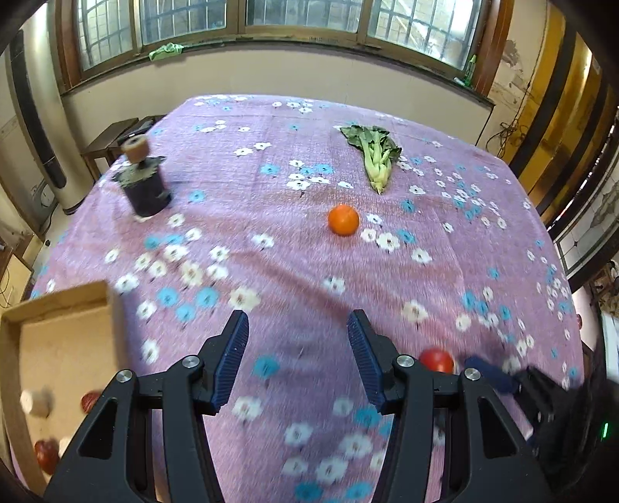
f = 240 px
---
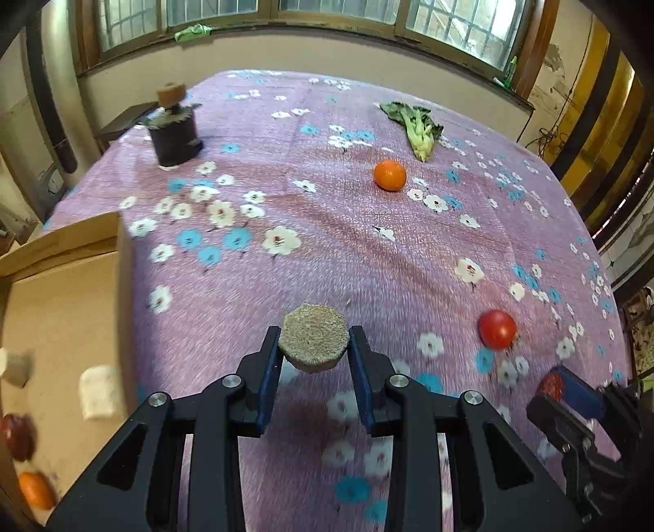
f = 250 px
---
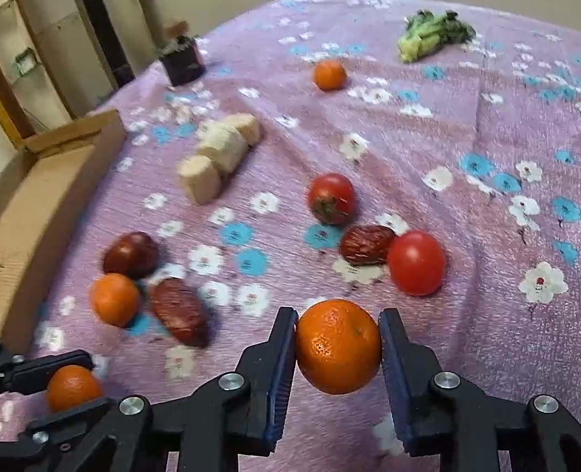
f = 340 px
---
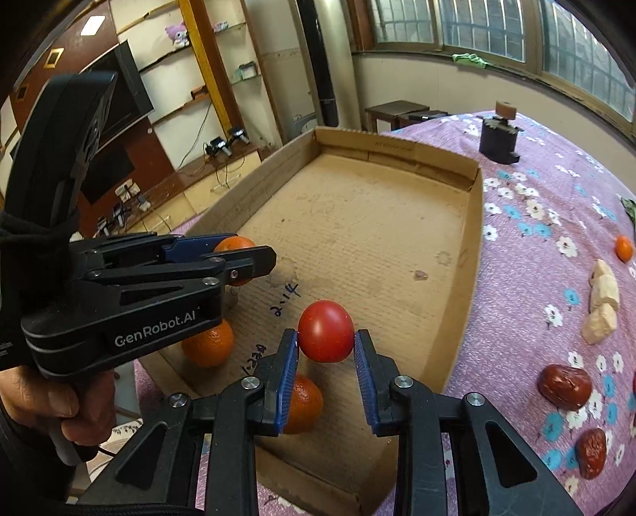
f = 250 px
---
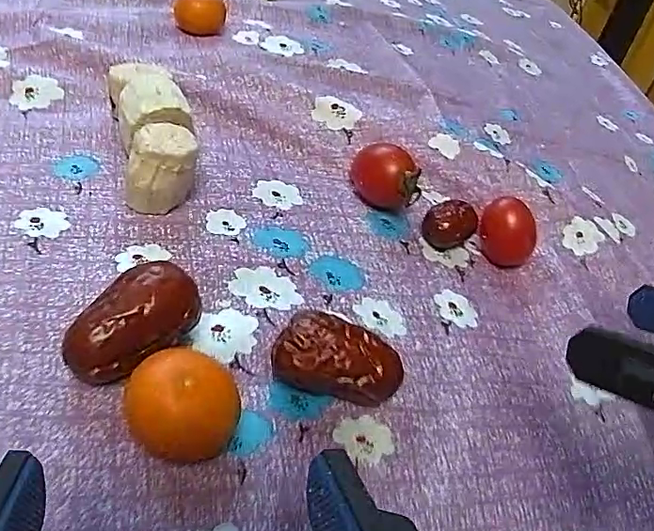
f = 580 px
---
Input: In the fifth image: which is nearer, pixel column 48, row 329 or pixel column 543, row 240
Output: Of pixel column 543, row 240 and pixel column 48, row 329, the one nearer the lens is pixel column 48, row 329.
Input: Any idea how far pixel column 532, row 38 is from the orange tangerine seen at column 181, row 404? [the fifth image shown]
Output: The direct distance between pixel column 532, row 38 and the orange tangerine seen at column 181, row 404 works out to 0.591 m.
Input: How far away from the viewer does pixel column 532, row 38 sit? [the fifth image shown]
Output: Pixel column 532, row 38 lies at roughly 0.585 m from the camera.
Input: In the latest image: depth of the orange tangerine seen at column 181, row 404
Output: Measured from the camera, the orange tangerine seen at column 181, row 404 is 0.151 m away.
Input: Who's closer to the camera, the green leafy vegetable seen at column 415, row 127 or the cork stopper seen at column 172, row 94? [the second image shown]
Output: Depth-wise, of the green leafy vegetable seen at column 415, row 127 and the cork stopper seen at column 172, row 94, the nearer is the cork stopper.
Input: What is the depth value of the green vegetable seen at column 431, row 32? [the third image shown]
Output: The distance between the camera and the green vegetable seen at column 431, row 32 comes out to 0.325 m.
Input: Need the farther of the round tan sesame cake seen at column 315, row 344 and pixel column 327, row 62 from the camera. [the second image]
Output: Between the round tan sesame cake seen at column 315, row 344 and pixel column 327, row 62, the more distant from the lens is pixel column 327, row 62.
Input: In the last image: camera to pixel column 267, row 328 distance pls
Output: The range from the camera to pixel column 267, row 328 is 0.206 m.
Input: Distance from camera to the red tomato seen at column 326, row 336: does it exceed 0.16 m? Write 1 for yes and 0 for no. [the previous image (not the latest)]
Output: 0
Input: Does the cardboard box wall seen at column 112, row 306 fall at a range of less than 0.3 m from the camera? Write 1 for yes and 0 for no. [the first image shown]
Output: 1
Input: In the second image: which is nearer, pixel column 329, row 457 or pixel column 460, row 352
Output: Weighing pixel column 329, row 457 against pixel column 460, row 352 for camera distance, the nearer is pixel column 329, row 457.
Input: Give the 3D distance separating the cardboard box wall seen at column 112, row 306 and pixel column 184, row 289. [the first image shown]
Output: Straight-line distance, the cardboard box wall seen at column 112, row 306 to pixel column 184, row 289: 0.073 m.
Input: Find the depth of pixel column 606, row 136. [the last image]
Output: The estimated depth of pixel column 606, row 136 from the camera is 0.460 m.
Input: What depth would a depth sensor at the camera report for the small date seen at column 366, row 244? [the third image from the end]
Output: The distance between the lens and the small date seen at column 366, row 244 is 0.175 m.
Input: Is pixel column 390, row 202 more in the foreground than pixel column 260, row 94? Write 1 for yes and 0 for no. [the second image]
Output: 1
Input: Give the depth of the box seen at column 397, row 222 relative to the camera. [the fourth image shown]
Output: Relative to the camera, the box seen at column 397, row 222 sits at a depth of 0.204 m.
